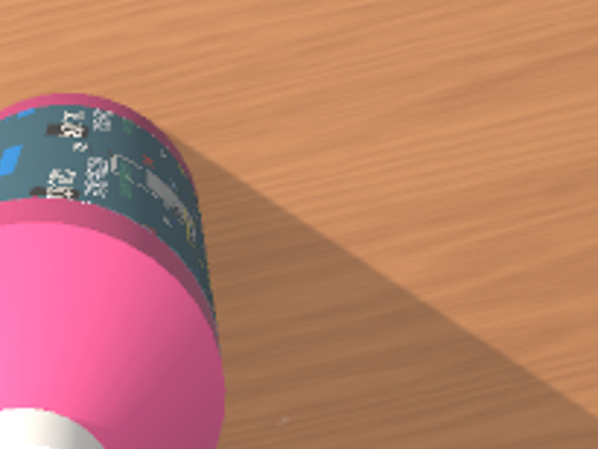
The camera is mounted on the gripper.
A string stretched from the spot at pixel (584,150) to the bottle at (48,354) would measure 19.3 centimetres.
The spot at pixel (112,360) lies at a distance from the spot at pixel (421,275) of about 16.2 centimetres.
In camera coordinates, the bottle at (48,354) has a depth of 23.6 centimetres.
From the lens, the spot at pixel (112,360) is about 24.1 centimetres away.
In this image, the depth of the spot at pixel (205,199) is roughly 37.7 centimetres.
The camera is separated from the spot at pixel (584,150) by 38.5 centimetres.
